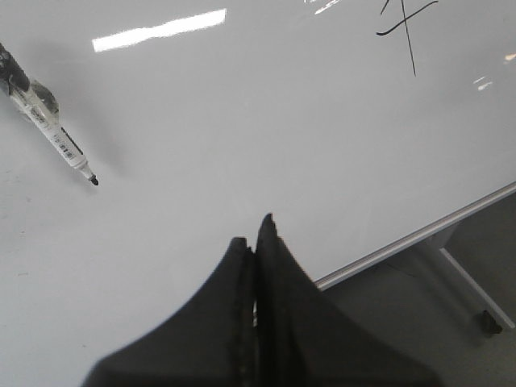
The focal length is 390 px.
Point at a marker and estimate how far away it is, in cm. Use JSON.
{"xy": [31, 97], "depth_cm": 30.9}
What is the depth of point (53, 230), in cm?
36.5
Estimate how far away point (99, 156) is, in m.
0.364
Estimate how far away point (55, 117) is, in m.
0.325
